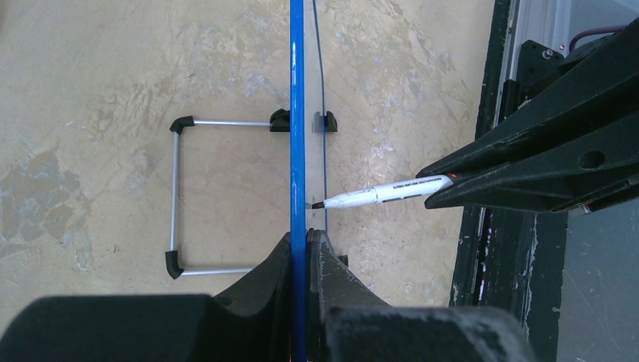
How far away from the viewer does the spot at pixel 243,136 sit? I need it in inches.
Roughly 13.5 inches.
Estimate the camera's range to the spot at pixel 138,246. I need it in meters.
Roughly 0.300 meters.
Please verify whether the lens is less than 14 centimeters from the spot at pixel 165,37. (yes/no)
No.
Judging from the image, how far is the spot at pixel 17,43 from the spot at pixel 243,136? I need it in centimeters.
Roughly 22.7 centimeters.
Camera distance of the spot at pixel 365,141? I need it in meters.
Roughly 0.378 meters.
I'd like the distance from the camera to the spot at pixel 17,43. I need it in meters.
Roughly 0.308 meters.
